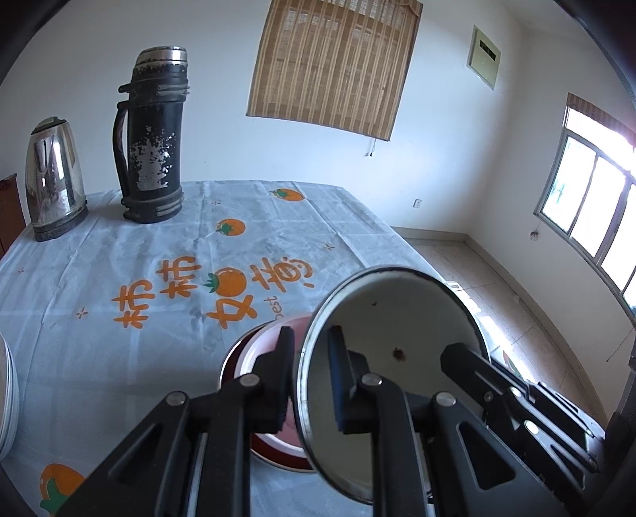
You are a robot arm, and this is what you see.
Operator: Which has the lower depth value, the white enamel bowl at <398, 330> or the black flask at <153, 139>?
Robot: white enamel bowl
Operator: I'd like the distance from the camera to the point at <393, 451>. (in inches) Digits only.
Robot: 1.9
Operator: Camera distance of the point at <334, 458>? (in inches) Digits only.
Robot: 3.4
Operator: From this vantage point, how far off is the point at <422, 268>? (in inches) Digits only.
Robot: 17.5
